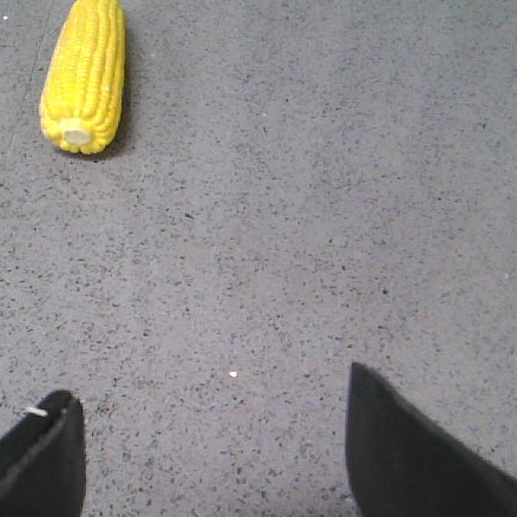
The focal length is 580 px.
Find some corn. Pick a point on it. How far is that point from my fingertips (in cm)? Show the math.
Where the fingertips would meet: pixel (222, 429), depth ≈ 11.7 cm
Corn: pixel (82, 99), depth ≈ 36.9 cm
Forward = object depth − fingertip depth = 36.9 − 11.7 = 25.2 cm
Right of the fingertips ≈ -8.2 cm
Down from the fingertips ≈ -13.9 cm
Straight-line distance = √(forward² + right² + down²) = √(25.2² + (-8.2)² + (-13.9)²) = 29.9 cm
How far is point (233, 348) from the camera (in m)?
0.310
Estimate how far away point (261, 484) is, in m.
0.268
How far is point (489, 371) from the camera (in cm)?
30.5
